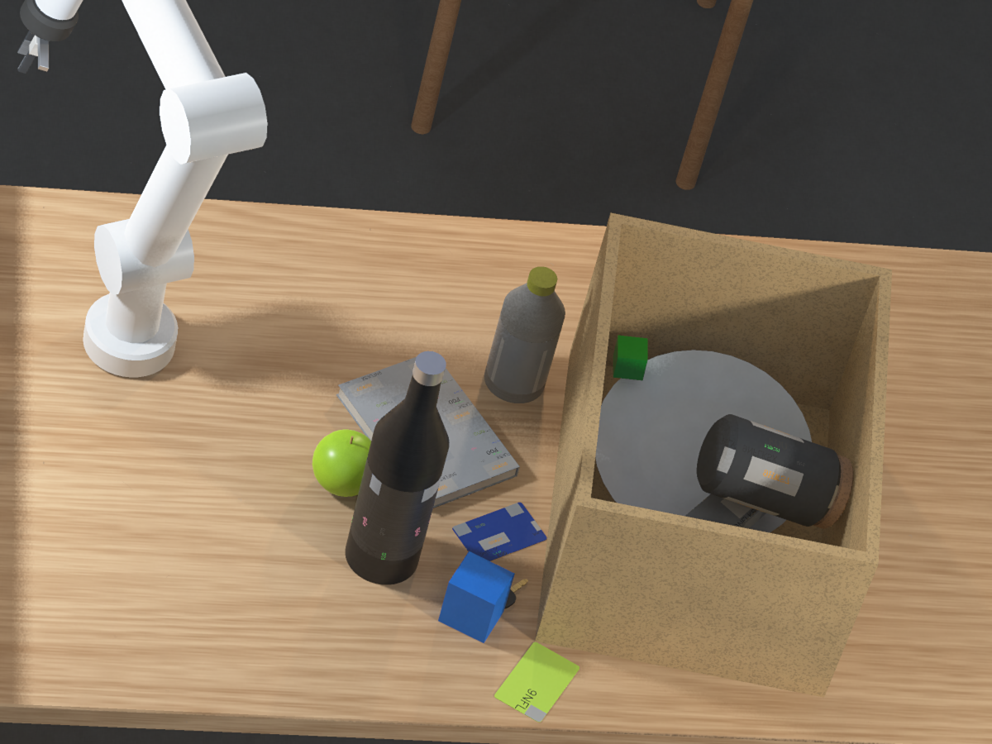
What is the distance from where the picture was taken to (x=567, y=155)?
5.510 meters

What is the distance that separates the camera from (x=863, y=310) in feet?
13.509

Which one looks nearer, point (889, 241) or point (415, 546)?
point (415, 546)

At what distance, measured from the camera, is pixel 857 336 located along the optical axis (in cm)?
414.5

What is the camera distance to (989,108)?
5730 millimetres

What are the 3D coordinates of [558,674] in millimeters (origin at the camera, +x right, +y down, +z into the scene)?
(63, 303, 3938)

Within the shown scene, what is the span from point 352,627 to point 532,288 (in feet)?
1.344

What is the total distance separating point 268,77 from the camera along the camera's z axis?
5.505 meters

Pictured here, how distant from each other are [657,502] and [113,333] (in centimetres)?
59.1

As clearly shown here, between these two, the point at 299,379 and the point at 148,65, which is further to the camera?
the point at 148,65

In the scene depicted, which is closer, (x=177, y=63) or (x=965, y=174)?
(x=177, y=63)

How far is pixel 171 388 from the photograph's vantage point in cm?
409.4

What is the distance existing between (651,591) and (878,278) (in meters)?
0.444

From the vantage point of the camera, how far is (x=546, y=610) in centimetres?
392.2

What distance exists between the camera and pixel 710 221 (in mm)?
5474

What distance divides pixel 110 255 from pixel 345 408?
30.9 cm

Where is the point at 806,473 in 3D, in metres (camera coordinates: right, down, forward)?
(0.313, 0.102, 3.954)

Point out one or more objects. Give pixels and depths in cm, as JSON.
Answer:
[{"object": "bottle", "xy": [400, 481], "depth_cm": 385.1}]
